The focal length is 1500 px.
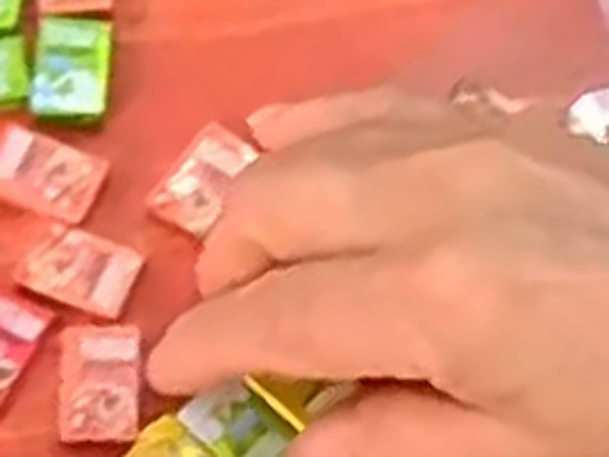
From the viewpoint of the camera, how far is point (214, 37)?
0.362 metres

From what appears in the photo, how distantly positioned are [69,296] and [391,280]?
8.7cm

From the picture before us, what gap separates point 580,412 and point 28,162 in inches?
5.41

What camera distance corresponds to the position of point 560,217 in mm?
269

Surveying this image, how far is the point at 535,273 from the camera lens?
261mm

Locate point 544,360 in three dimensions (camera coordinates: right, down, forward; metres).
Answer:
(0.041, 0.023, 0.263)

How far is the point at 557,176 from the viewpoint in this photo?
10.77 inches

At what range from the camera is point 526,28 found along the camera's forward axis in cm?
36.9

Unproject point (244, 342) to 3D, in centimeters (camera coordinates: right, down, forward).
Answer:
(-1.2, 2.2, 28.9)

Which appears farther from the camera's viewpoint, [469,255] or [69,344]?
[69,344]

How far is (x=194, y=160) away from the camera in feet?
1.118

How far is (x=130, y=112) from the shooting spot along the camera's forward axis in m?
0.351

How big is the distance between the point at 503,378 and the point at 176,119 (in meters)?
0.120

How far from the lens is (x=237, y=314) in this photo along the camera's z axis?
291mm

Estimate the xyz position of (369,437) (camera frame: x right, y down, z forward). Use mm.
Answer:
(13, 41, 299)

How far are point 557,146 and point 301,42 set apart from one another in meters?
0.100

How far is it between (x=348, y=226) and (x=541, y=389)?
48 mm

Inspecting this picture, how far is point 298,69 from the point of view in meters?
0.362
